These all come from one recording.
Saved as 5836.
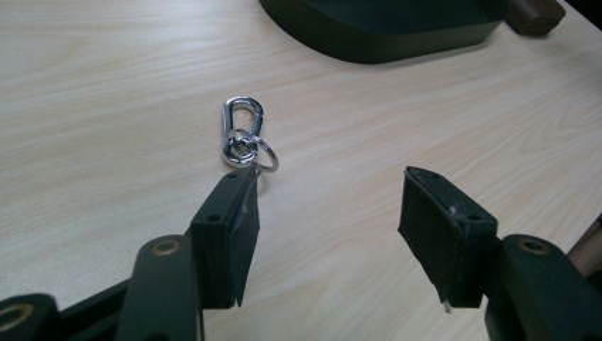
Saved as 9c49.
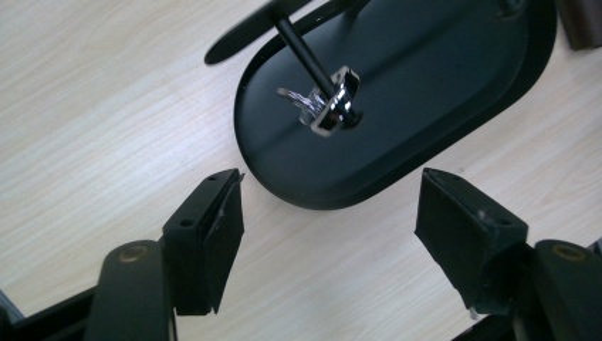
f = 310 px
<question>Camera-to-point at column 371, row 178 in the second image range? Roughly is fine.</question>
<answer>287 mm</answer>
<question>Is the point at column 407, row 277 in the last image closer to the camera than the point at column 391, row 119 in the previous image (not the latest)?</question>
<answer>No</answer>
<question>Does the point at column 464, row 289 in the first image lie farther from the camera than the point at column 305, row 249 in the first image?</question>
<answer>No</answer>
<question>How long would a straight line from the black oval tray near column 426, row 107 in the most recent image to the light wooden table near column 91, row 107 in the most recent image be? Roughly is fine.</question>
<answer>292 mm</answer>
